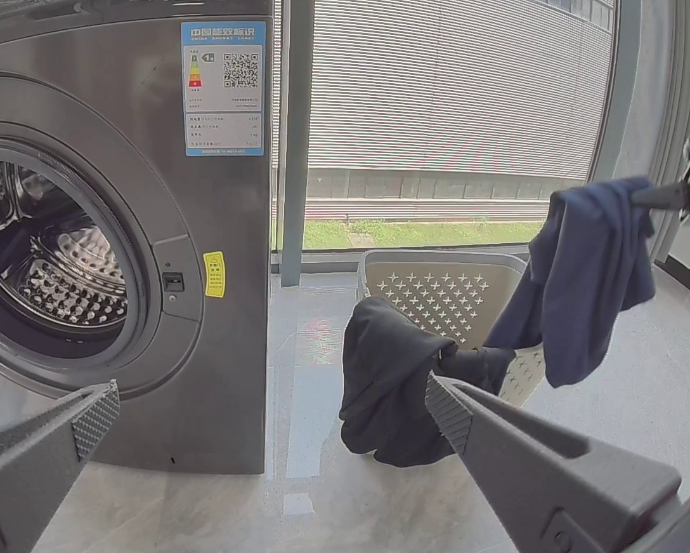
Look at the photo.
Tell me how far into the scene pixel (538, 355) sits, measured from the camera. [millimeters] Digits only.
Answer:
530
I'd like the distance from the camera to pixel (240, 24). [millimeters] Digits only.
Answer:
192
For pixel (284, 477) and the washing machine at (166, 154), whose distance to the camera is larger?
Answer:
pixel (284, 477)
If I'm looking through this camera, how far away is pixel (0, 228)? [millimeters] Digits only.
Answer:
406
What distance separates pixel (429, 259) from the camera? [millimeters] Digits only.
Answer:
690
